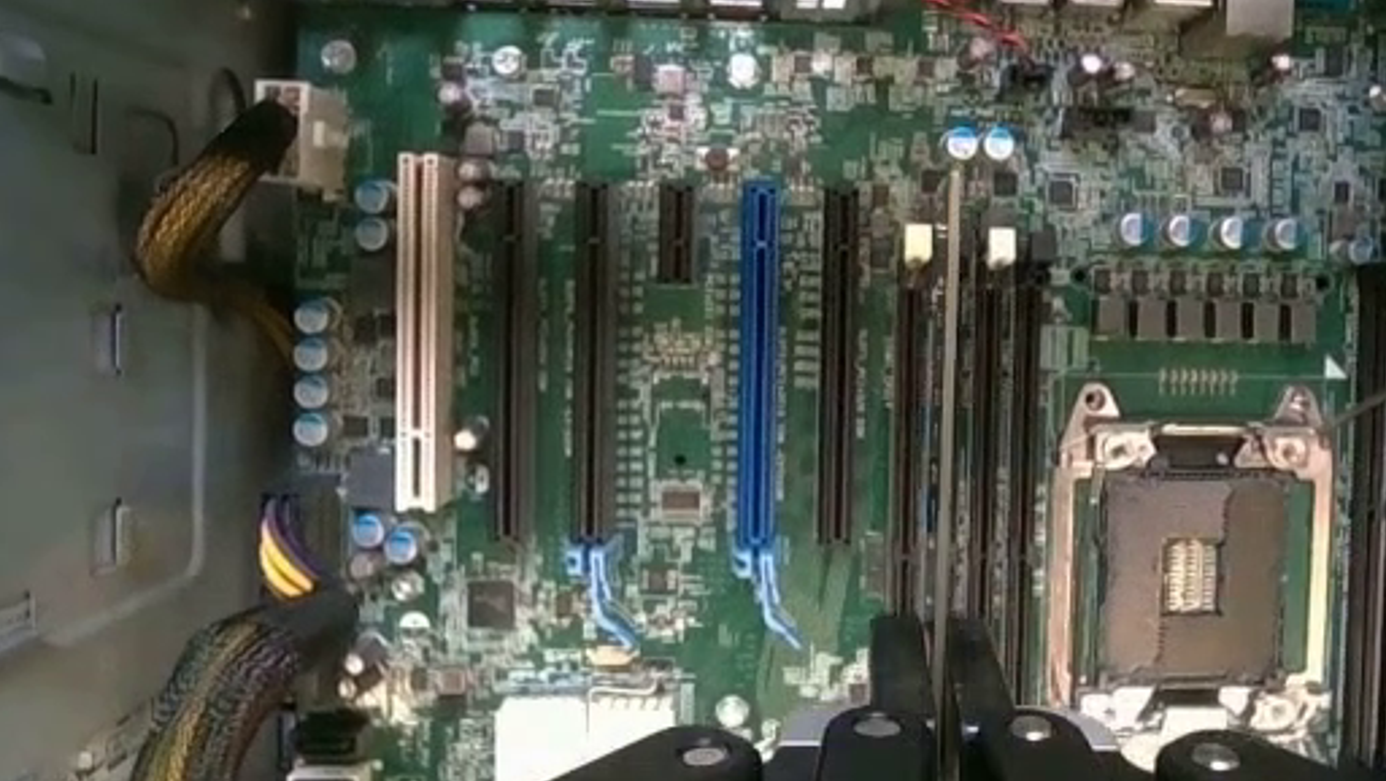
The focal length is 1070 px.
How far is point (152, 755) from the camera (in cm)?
18.4
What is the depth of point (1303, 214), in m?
0.282
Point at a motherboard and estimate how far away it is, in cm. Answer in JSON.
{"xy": [728, 341], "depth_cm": 27.3}
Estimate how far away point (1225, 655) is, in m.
0.283
